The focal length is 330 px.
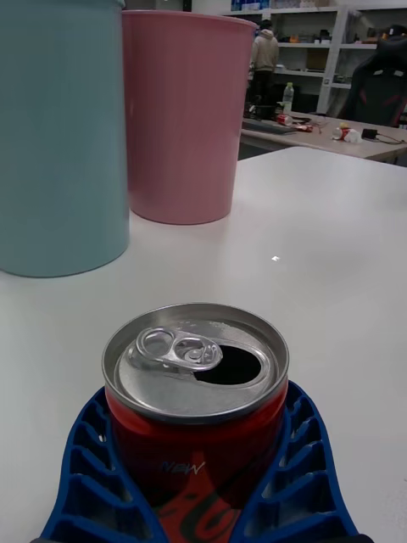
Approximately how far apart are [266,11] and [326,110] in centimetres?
212.6

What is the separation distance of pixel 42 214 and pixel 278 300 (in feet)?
0.73

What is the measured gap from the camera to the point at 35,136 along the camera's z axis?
248 mm

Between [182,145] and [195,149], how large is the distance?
0.02m

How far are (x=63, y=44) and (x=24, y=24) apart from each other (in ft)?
0.08

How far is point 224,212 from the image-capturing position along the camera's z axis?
0.46 metres

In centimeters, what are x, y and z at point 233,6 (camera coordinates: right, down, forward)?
(61.5, -517.6, 639.1)

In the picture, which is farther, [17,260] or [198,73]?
[198,73]

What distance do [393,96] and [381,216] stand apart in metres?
2.77

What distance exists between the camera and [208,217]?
1.446 feet

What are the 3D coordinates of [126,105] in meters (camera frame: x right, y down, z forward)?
(-0.085, -0.190, 0.375)

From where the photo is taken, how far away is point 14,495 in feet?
0.52

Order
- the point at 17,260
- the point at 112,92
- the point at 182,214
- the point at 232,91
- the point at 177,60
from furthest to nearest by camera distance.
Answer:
the point at 182,214 → the point at 232,91 → the point at 177,60 → the point at 17,260 → the point at 112,92

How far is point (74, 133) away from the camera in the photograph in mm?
260

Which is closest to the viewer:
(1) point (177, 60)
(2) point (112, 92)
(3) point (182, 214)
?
(2) point (112, 92)

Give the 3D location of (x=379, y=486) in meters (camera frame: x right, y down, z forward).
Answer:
(0.093, 0.111, 0.172)

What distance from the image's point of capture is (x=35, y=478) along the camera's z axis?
0.17 metres

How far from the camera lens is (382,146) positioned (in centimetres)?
152.1

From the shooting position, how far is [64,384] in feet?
0.70

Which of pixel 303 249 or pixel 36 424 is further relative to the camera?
pixel 303 249

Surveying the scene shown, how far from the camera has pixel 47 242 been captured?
11.68 inches

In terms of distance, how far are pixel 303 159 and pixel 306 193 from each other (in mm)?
267
